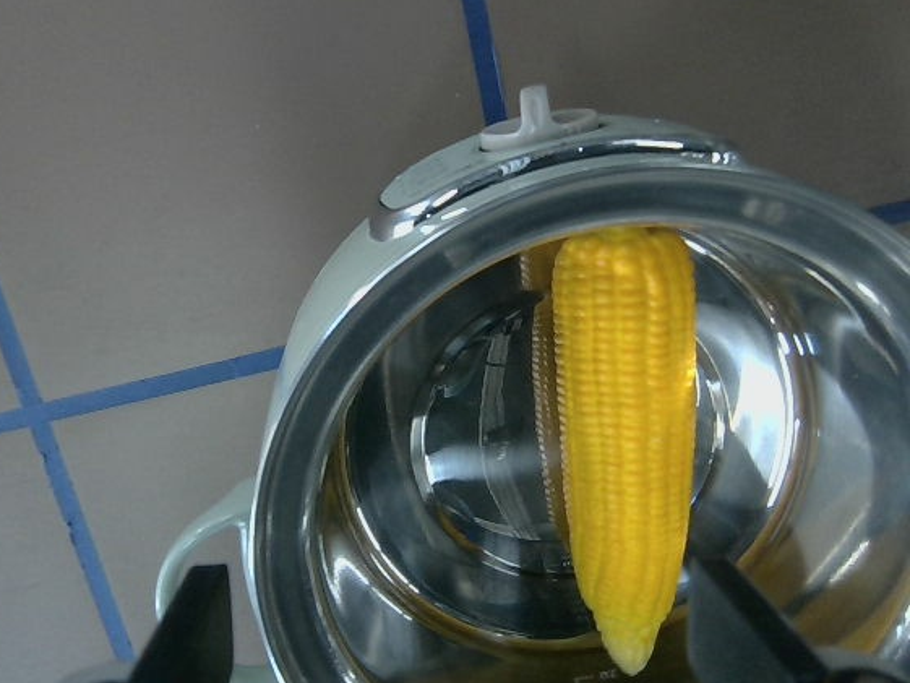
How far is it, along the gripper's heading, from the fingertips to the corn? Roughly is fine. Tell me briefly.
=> Roughly 4 inches ahead of the tips.
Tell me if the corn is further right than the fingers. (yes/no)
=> Yes.
